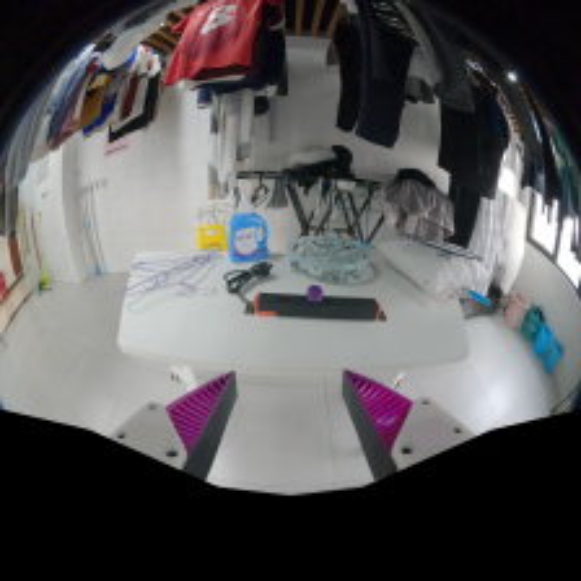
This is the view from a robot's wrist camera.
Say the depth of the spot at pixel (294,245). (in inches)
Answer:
The spot at pixel (294,245) appears at a camera distance of 34.7in.
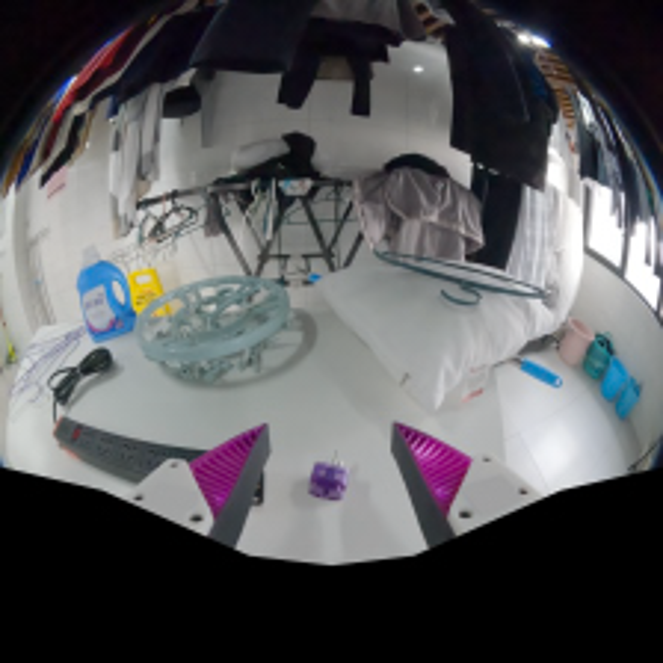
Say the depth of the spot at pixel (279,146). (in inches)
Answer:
The spot at pixel (279,146) appears at a camera distance of 38.6in.
